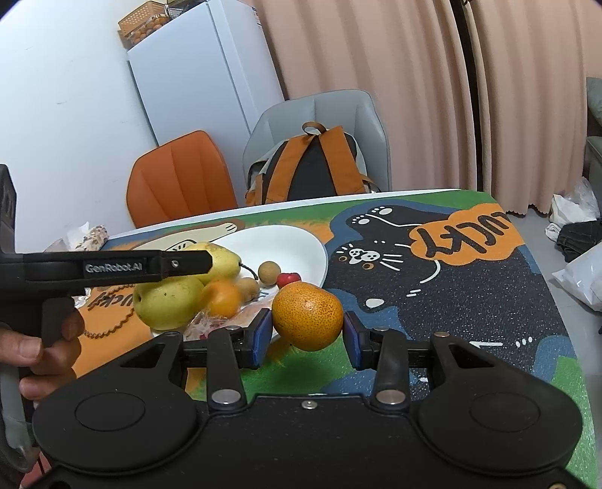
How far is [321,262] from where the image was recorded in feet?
0.903

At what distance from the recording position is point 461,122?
1203 mm

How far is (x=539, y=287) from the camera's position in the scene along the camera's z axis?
20.9 cm

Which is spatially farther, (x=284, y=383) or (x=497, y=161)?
(x=497, y=161)

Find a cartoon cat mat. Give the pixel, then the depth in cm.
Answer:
(452, 271), 26.9 cm

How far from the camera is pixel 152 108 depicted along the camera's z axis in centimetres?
104.0

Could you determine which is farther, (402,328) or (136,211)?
(136,211)

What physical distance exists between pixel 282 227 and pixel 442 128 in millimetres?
1331

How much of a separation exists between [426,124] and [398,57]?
38.6cm

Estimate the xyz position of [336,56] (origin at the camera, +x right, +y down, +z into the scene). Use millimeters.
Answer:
(141, -981, 1189)

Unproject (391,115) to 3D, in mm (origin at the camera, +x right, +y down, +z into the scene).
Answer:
(426, -687, 1300)

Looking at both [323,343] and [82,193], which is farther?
[82,193]

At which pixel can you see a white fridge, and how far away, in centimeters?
(203, 83), 95.2 centimeters

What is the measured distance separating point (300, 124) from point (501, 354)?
832 mm

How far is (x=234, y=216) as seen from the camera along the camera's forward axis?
53.2cm

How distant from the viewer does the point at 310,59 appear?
4.034ft

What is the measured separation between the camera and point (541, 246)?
115.0 cm

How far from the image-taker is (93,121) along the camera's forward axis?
2.677ft

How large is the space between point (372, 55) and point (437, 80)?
0.348 meters
